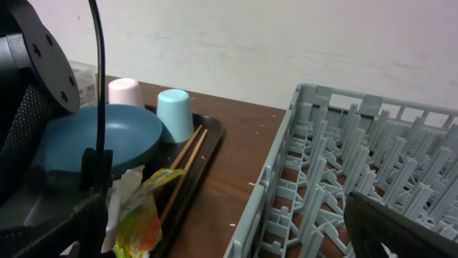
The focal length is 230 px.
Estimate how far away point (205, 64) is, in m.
0.635
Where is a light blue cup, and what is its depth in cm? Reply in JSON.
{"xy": [174, 112], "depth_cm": 40.5}
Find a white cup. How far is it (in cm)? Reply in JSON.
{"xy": [124, 92], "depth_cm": 44.1}
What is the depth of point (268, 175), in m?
0.236
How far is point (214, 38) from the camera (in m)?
0.596
